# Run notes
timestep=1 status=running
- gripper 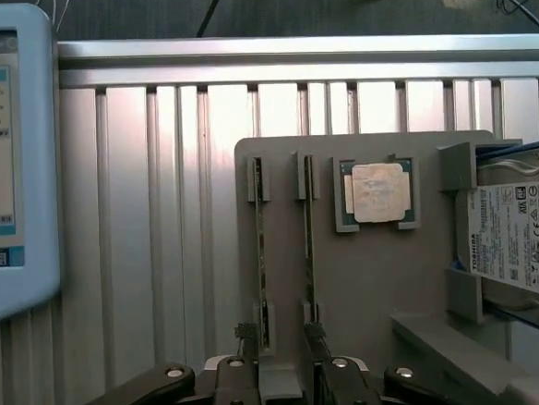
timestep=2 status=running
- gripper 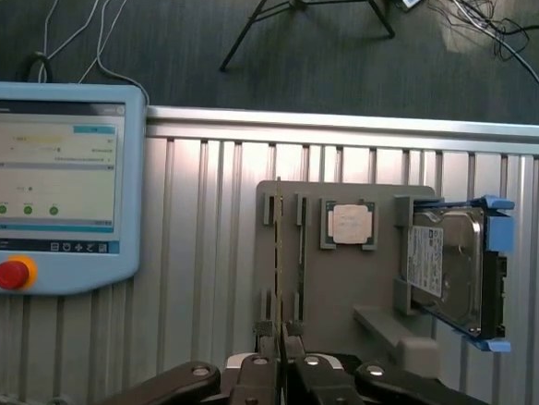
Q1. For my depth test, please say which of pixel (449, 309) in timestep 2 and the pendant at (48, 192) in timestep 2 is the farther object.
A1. The pendant at (48, 192) in timestep 2 is the farther one.

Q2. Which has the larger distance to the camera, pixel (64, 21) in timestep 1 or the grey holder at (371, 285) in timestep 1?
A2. Pixel (64, 21) in timestep 1 is the more distant one.

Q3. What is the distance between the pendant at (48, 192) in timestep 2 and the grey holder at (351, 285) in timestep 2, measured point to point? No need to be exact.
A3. About 353 millimeters apart.

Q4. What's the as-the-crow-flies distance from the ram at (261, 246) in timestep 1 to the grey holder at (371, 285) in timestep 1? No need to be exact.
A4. 91 millimeters or so.

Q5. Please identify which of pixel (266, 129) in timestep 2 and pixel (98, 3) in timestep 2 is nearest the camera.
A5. Looks like pixel (266, 129) in timestep 2.

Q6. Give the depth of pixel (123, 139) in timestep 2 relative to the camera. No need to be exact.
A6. Estimated at 390 millimeters.

